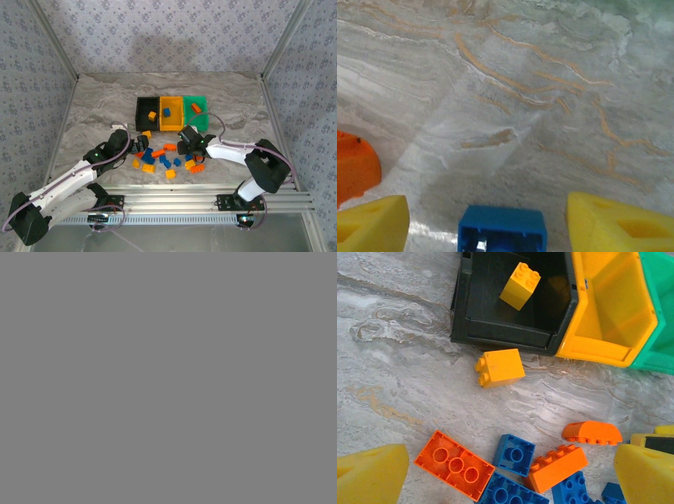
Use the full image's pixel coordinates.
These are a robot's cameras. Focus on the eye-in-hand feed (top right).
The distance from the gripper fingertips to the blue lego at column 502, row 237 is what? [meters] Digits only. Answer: 0.013
